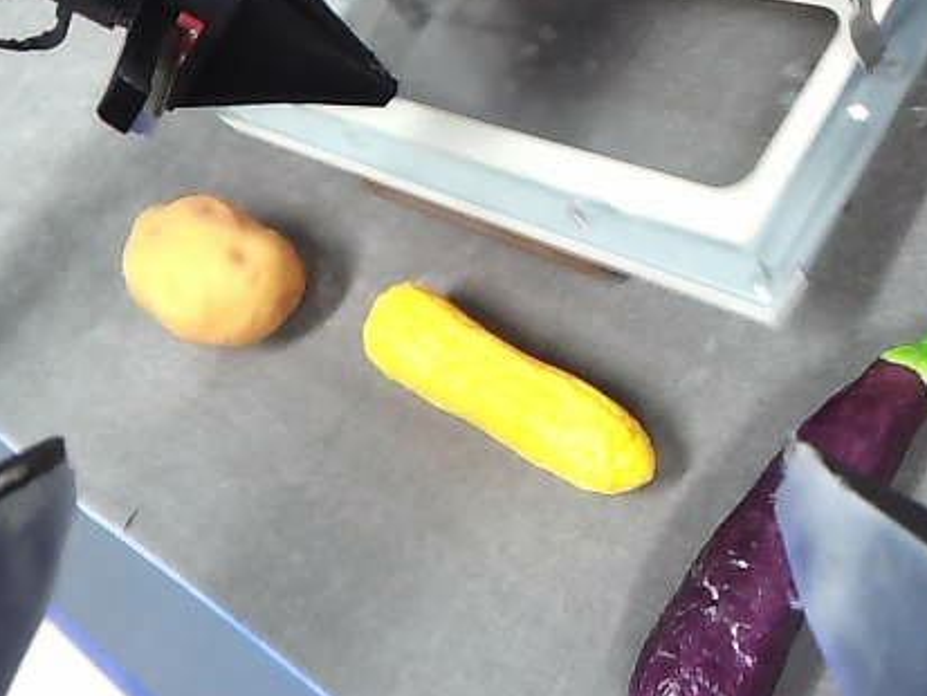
Query: Suppose the gripper picks items starting from the bottom of the frame and working up. Which of the potato at (216, 272) or the dark purple vegetable at (714, 652) does it pick first?
Result: the dark purple vegetable
Query: If a zoomed-in crop is centered on the potato at (216, 272) and I want it on the dark purple vegetable at (714, 652) instead, which way do I slide the crop, left or right?
Result: right
Query: A vertical line sweeps across the photo from right to left. Which does it reach last, the dark purple vegetable at (714, 652) or the potato at (216, 272)?
Result: the potato
